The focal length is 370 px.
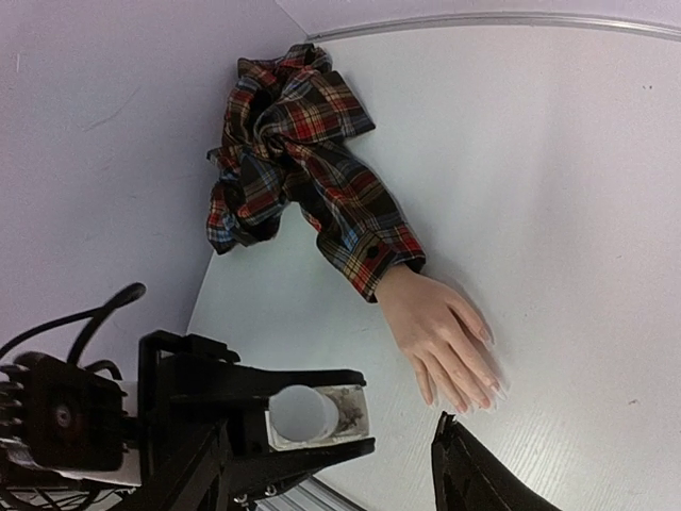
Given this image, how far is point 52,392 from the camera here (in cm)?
8.2

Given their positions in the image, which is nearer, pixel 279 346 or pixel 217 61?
pixel 279 346

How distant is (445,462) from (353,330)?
1.233 ft

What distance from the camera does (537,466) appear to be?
29.0 centimetres

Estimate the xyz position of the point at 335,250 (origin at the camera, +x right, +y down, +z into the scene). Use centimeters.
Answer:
(0.4, -0.6, 45.0)

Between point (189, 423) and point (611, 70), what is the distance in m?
0.560

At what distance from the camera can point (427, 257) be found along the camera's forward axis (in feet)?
1.398

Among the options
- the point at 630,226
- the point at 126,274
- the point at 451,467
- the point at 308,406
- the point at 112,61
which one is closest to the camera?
the point at 451,467

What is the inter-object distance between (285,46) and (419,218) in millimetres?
510

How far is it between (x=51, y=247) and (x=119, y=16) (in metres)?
0.374

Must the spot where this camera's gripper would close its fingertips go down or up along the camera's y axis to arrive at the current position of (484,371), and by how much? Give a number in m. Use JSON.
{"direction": "down", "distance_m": 0.062}

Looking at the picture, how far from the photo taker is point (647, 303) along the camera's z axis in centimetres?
27.2

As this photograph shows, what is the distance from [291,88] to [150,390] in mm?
523

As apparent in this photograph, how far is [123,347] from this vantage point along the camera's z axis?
567 mm

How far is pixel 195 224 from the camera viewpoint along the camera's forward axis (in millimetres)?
637

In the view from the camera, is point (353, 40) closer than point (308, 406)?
No

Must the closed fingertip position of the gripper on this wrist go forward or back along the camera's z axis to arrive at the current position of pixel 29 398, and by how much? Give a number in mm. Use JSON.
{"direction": "back", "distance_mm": 21}

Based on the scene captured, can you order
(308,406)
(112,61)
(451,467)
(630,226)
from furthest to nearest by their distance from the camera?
(112,61), (630,226), (308,406), (451,467)

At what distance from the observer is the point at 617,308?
0.290m

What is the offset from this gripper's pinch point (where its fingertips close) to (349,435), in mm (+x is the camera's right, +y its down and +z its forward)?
(4, 13, 26)

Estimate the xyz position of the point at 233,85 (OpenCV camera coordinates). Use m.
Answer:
(-0.187, -0.320, 0.624)

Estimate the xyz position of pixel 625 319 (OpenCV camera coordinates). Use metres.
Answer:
(0.292, 0.064, 0.282)

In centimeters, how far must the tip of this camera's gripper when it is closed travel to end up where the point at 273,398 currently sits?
3.8

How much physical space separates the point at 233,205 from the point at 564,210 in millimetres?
456

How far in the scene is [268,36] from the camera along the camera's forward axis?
2.128ft

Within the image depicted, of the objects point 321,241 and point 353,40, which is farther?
point 353,40

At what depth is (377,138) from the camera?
515 mm
